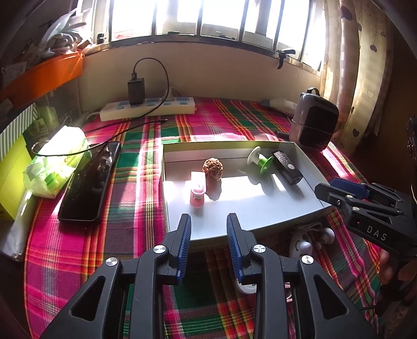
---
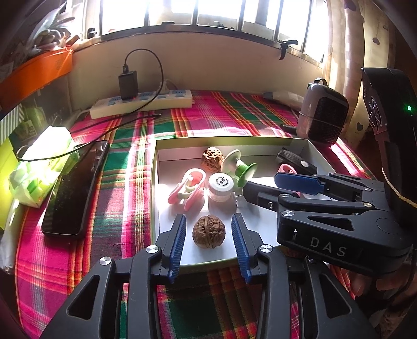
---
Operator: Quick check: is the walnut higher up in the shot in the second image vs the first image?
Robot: No
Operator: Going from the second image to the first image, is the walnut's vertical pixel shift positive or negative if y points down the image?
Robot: Negative
